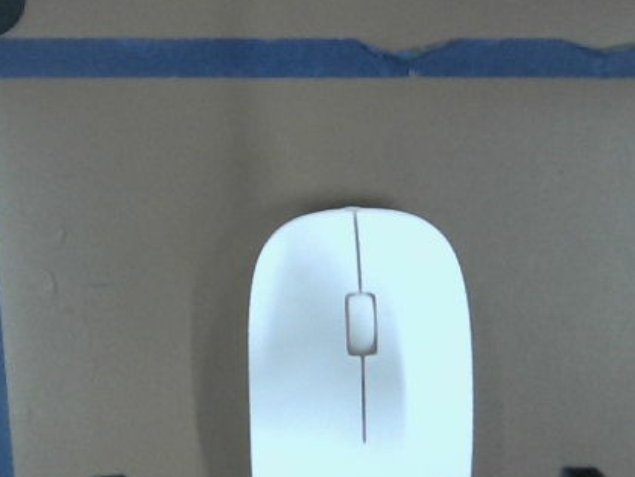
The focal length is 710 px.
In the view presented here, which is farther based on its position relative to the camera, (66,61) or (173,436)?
(173,436)

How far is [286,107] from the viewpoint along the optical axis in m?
0.184

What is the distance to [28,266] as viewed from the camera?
0.189 m

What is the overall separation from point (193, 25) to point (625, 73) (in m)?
0.113

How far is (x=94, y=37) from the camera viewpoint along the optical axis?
0.581 ft

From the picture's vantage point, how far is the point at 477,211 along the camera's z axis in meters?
0.194

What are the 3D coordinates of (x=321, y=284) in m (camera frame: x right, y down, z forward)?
(0.001, 0.012, 0.177)

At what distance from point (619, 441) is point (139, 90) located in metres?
0.169

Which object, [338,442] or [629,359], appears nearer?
[338,442]

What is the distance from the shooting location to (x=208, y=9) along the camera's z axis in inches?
6.99

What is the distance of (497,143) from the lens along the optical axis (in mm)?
190

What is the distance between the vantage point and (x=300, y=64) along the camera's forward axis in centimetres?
18.2

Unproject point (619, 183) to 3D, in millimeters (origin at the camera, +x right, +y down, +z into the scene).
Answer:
(81, -15, 194)

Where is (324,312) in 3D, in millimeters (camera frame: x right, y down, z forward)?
(2, 18, 177)

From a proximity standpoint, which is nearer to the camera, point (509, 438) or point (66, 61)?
point (66, 61)

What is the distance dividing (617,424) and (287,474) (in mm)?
99

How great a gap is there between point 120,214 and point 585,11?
0.132m

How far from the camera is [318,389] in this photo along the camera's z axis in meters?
0.179

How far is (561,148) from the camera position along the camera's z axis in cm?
19.1

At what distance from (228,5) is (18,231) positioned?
0.269 ft
